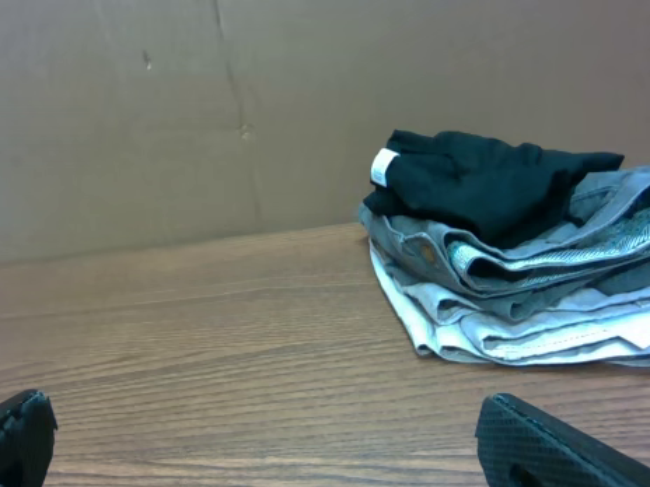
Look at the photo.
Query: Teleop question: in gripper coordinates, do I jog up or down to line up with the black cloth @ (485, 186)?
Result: Down
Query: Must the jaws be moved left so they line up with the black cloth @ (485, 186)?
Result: No
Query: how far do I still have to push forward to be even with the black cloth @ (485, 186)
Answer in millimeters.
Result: 290 millimeters
